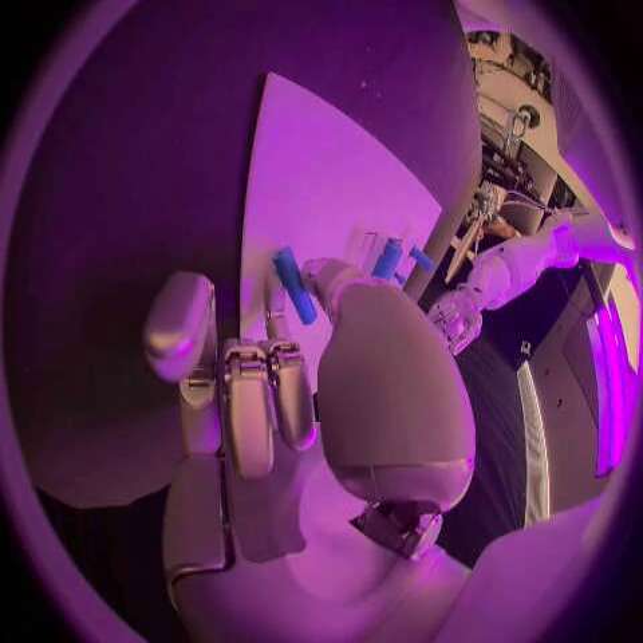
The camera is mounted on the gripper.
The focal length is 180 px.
Q: Say which is nearer to the lens: the spot at column 265, row 178 or the spot at column 284, row 253.
A: the spot at column 265, row 178
Q: closest to cam between the spot at column 240, row 235 and the spot at column 248, row 133?
A: the spot at column 248, row 133
Q: Measure how far the spot at column 265, row 178 and the spot at column 284, row 253 are from each other. I need it in centimeters. Roughly is fine. Don't use digits.
A: four centimetres
Q: How far does the spot at column 251, row 268 lie from the point of view of this shot (centimeters)? Roughly is fine. Don't use digits.
A: twelve centimetres
Q: From the camera, how far is the spot at column 387, row 221 (centimeters)? Roughly is fine. Don't use digits.
A: twenty centimetres
Q: What depth does the camera see the spot at column 417, row 150 at (centimeters)? Roughly is fine. Don't use digits.
A: fifteen centimetres
